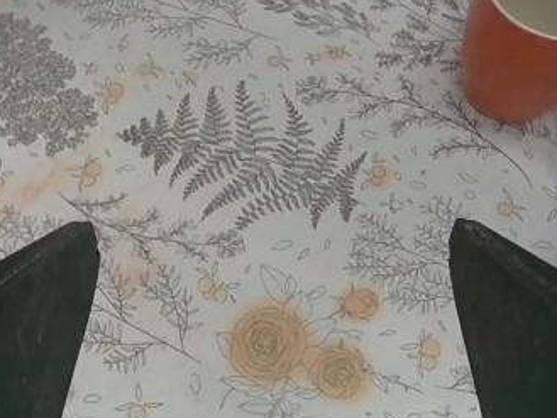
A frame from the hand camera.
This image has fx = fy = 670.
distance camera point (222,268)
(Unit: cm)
38.8
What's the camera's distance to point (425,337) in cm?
37.0
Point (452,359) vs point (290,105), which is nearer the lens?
point (452,359)
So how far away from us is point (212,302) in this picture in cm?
38.1
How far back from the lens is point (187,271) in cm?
38.8
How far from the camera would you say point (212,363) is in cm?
36.7
